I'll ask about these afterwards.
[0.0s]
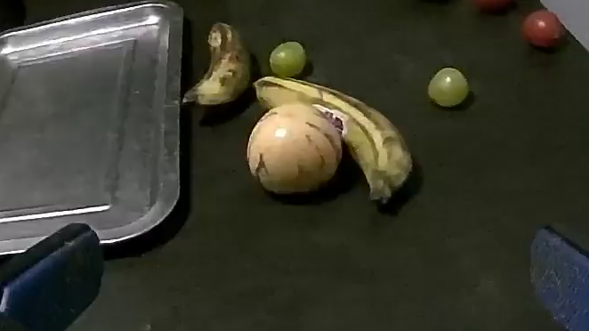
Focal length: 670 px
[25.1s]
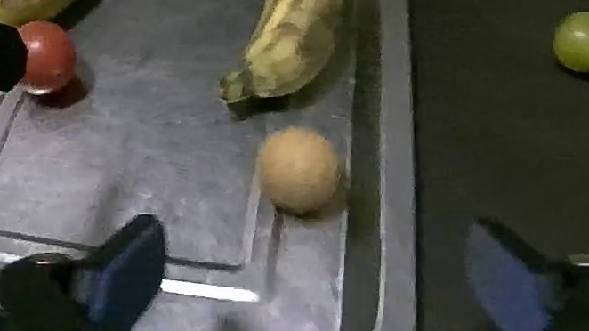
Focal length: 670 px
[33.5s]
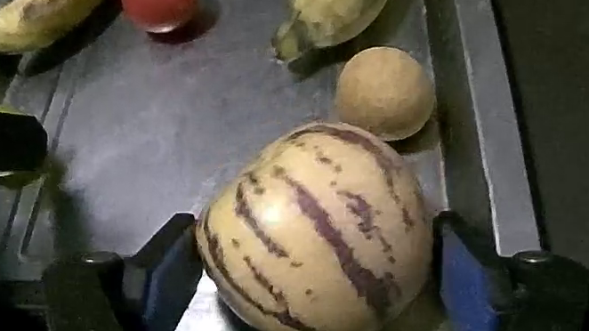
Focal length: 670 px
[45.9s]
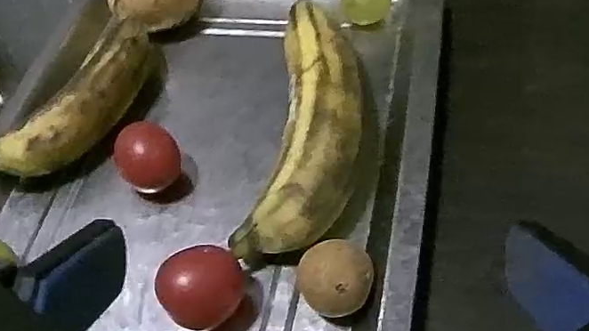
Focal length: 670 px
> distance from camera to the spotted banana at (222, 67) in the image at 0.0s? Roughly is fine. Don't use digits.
four hundred sixty-two millimetres
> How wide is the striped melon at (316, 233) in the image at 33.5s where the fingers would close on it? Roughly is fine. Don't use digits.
forty-three millimetres
